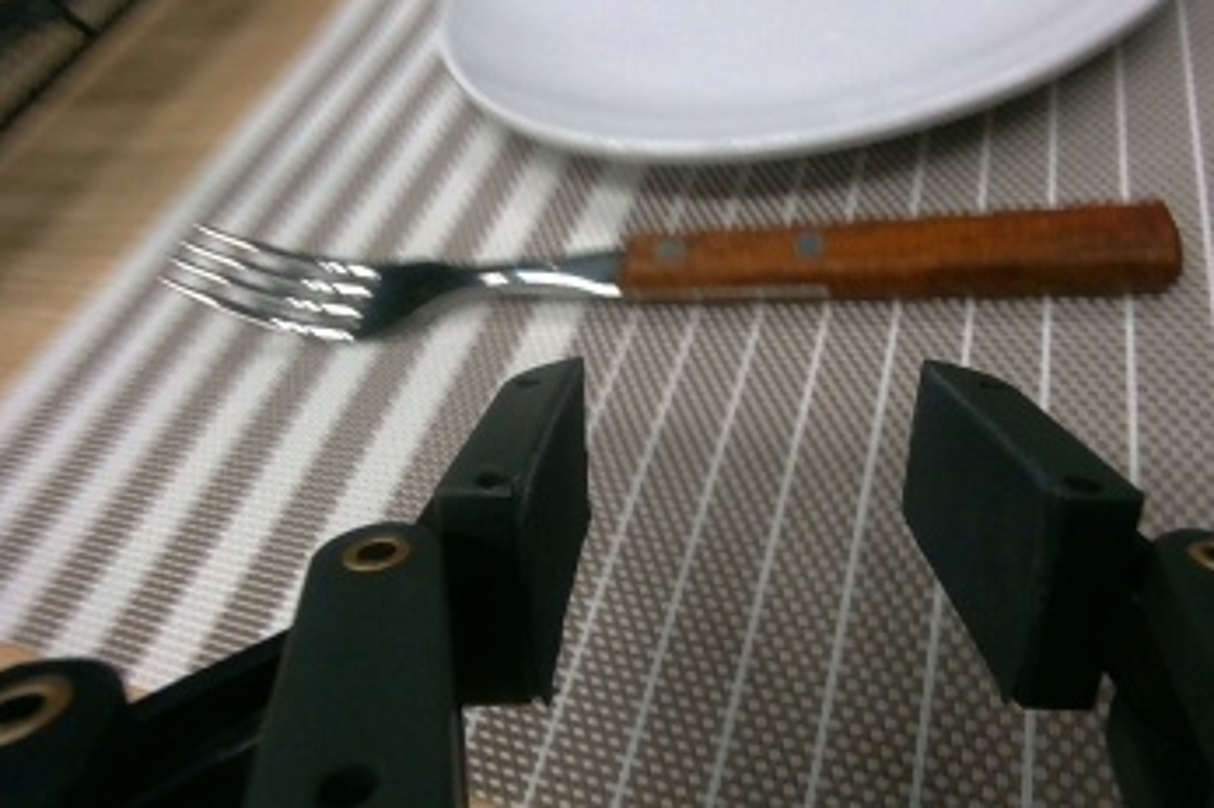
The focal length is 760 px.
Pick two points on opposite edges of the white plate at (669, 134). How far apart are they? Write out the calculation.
True size ~ 14.6 cm
Edge pixels: (446, 64), (1072, 64)
Size in pixels = 1072 - 446 = 626 px
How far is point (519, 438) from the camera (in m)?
0.080
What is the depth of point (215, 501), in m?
0.154
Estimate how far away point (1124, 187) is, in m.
0.144
